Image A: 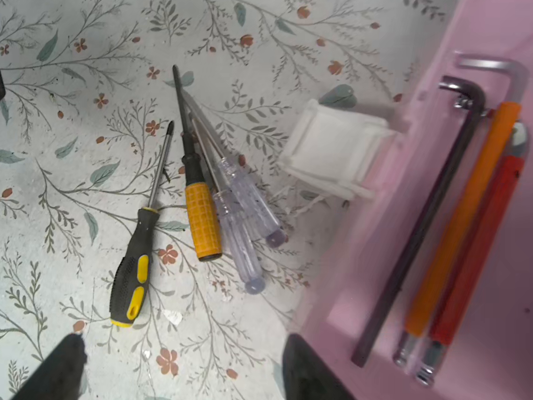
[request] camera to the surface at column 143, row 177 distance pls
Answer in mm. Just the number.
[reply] 255
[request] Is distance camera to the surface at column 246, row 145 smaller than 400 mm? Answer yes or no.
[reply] yes
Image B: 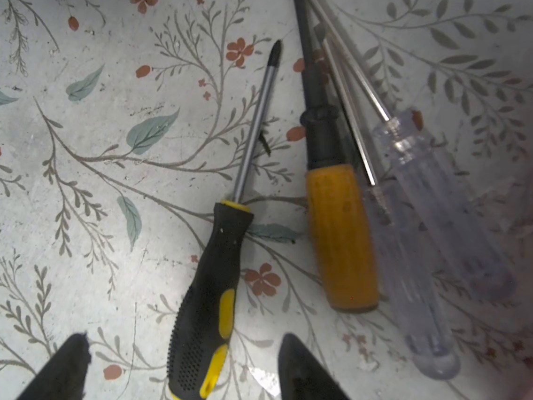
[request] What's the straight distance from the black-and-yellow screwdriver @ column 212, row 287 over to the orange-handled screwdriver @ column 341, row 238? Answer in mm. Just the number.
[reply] 56
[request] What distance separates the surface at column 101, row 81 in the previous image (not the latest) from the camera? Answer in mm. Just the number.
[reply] 263
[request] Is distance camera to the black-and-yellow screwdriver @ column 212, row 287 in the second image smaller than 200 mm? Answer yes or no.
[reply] yes
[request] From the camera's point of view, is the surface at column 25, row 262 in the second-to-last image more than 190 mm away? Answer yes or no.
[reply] yes
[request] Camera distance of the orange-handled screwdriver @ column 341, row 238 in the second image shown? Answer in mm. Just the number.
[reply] 139
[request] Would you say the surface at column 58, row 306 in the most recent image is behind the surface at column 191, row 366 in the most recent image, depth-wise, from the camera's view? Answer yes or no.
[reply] yes
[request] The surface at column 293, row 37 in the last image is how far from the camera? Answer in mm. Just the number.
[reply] 154
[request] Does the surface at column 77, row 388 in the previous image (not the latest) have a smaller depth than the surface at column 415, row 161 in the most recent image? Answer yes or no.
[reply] yes
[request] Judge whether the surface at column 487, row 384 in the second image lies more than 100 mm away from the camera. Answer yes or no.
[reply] yes
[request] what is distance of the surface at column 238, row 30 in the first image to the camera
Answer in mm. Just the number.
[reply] 277
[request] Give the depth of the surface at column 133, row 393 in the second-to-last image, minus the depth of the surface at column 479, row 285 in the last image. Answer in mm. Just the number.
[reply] 82
